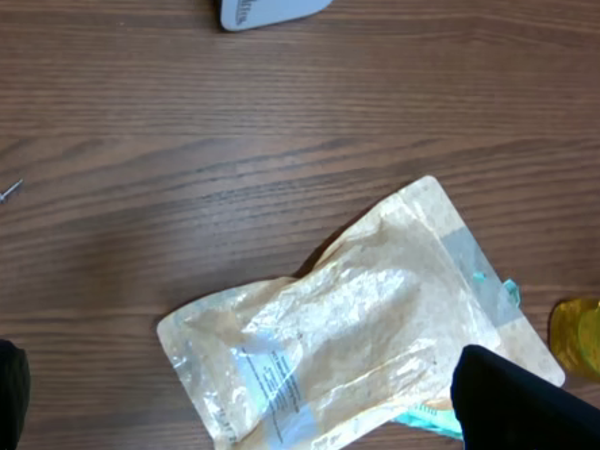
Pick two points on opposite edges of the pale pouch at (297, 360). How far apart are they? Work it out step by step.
True span ≈ 19.8 cm
Opposite edges: (199, 413), (460, 274)
Span in pixels = √((460 - 199)² + (413 - 274)²) = 296 px
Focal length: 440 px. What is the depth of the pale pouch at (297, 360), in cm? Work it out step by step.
Depth = focal length · true span / span in pixels = 440 · 19.8 / 296 = 29.4 cm
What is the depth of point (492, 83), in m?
0.358
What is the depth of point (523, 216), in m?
0.355
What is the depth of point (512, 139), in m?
0.358
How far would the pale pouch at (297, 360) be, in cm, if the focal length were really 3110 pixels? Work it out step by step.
Depth = focal length · true span / span in pixels = 3110 · 19.8 / 296 = 208.0 cm
